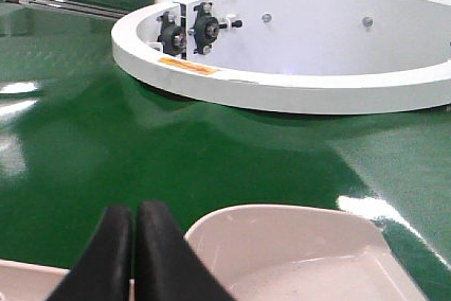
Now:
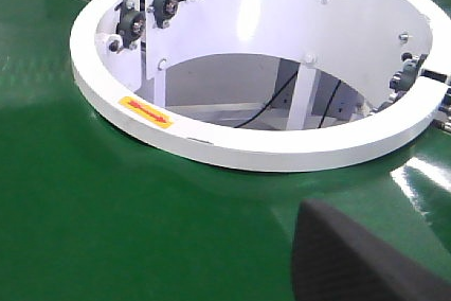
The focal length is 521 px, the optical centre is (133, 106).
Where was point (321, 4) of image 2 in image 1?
[364, 31]
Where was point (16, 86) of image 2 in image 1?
[57, 68]
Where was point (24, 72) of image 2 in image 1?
[66, 60]
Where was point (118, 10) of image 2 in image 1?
[159, 21]
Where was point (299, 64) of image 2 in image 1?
hidden
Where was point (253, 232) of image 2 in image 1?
[305, 154]
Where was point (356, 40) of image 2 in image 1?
[404, 60]
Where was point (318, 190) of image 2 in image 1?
[376, 127]
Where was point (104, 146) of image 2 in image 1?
[143, 101]
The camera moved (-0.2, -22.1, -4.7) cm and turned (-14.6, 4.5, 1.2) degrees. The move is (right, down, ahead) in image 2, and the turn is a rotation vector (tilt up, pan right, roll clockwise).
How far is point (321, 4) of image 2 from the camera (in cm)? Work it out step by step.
Same point in image 1: (364, 31)
Lens distortion: small
With the camera's turn undone = (364, 31) rotated by (14.6, -4.5, -1.2) degrees = (328, -113)
Parallax in y = -113 - 4 = -117 px
Pixels from centre = -113 - 106 = -219 px
Depth = (focal length · move down - pixels from centre · move ahead) / parallax = (521 · (-22.1) - (-219) · (-4.7)) / (-117) = (-11514.1 - 1029.3) / (-117) = -12543.4 / (-117) = 107.2 cm
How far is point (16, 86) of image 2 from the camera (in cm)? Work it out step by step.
Same point in image 1: (57, 68)
Lens distortion: small
With the camera's turn undone = (57, 68) rotated by (14.6, -4.5, -1.2) degrees = (7, -71)
Parallax in y = -71 - 86 = -157 px
Pixels from centre = -71 - 106 = -177 px
Depth = (focal length · move down - pixels from centre · move ahead) / parallax = (521 · (-22.1) - (-177) · (-4.7)) / (-157) = (-11514.1 - 831.9) / (-157) = -12346 / (-157) = 78.6 cm
